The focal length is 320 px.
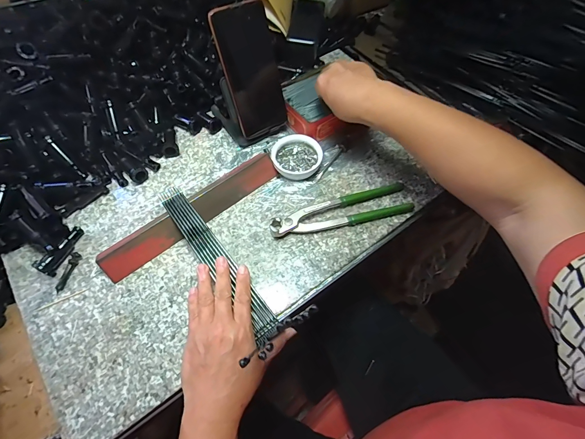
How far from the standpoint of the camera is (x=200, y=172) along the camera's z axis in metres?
0.487

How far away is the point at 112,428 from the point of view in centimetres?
32.4

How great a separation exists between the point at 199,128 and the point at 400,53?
1.417 feet

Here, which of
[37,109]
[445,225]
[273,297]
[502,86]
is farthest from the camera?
[445,225]

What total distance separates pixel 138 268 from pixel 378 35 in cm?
70.2

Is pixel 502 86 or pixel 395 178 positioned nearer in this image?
pixel 395 178

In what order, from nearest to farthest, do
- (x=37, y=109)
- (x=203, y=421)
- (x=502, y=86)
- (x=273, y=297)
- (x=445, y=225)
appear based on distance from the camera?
(x=203, y=421) → (x=273, y=297) → (x=37, y=109) → (x=502, y=86) → (x=445, y=225)

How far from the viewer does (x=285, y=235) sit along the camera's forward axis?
433 millimetres

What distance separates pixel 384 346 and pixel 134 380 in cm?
35.3

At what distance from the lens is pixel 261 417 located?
47.2 centimetres

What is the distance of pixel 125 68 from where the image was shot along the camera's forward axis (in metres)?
0.506

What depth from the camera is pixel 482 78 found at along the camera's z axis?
57.5 centimetres

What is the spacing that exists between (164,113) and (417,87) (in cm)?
48.0

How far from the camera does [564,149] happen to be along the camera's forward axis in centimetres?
50.3

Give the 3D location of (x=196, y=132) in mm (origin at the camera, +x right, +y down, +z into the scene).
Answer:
(-156, -143, 525)

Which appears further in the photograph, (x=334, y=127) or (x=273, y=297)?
(x=334, y=127)

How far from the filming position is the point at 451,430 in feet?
0.916

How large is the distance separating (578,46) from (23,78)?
83.2cm

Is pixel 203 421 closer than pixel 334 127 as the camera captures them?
Yes

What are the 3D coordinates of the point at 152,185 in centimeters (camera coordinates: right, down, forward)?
(-20.6, -5.0, 47.3)

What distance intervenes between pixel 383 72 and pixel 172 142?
17.07 inches

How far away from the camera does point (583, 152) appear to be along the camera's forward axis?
0.483 meters

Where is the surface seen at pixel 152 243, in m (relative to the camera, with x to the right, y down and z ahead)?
(-0.177, 0.030, 0.407)
